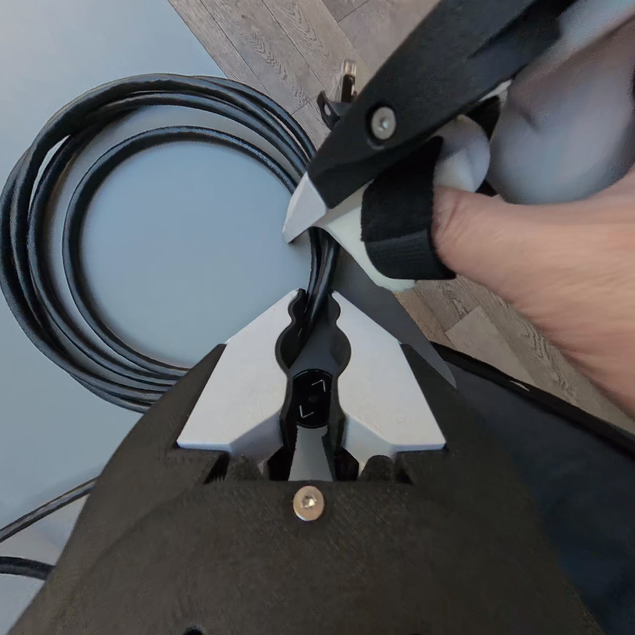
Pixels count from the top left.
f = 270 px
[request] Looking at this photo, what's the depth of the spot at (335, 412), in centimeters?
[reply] 7.3
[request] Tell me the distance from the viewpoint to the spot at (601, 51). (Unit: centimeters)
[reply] 5.4
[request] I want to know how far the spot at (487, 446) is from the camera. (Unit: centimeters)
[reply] 6.3
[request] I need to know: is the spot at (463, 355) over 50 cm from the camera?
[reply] nope
